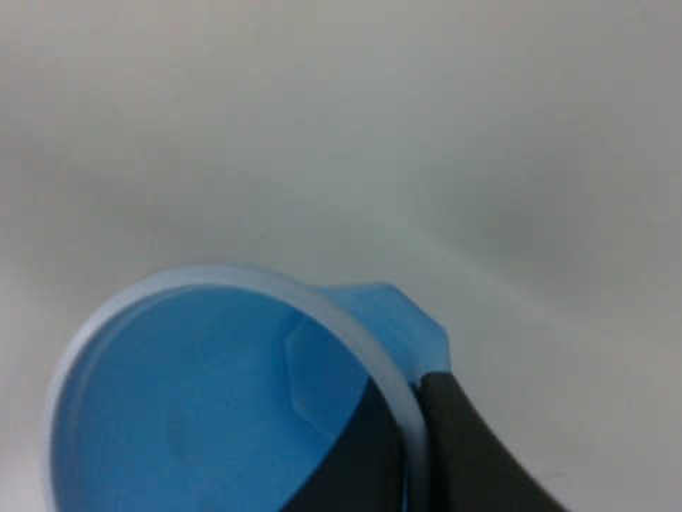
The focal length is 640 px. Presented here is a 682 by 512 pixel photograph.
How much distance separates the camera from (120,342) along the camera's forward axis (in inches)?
6.71

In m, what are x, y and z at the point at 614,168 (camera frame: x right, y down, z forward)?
(0.093, -0.030, 0.216)

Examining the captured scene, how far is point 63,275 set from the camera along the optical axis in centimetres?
24.9

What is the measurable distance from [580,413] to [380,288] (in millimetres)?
82

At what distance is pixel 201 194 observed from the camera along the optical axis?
239mm

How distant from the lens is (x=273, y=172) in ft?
0.770

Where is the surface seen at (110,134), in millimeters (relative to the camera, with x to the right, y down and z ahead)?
(-86, -45, 244)

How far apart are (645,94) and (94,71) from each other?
0.646ft

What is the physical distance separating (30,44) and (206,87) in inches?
2.77

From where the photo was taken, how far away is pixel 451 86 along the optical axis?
22.4cm

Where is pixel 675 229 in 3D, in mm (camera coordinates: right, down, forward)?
(113, -9, 214)

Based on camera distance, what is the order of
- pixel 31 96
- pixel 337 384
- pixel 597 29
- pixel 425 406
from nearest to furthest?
pixel 425 406 < pixel 337 384 < pixel 597 29 < pixel 31 96

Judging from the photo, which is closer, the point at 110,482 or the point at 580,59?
the point at 110,482

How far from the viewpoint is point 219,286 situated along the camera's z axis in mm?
202

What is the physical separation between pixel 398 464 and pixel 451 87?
16.5 cm

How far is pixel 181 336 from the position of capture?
17.6 centimetres

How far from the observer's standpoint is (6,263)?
25.2cm

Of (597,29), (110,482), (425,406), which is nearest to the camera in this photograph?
(425,406)

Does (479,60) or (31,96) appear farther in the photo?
(31,96)

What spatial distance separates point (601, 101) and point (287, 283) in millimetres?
123

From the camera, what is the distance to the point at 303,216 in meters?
0.234

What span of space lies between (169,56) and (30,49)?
5.4 centimetres

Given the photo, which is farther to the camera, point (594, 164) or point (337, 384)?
point (594, 164)
